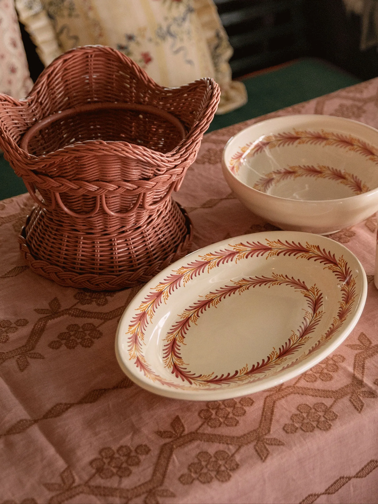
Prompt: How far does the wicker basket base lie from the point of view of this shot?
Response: 100.5 cm

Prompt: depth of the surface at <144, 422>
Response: 85.2 cm

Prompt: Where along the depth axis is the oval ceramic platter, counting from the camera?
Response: 95.8 cm

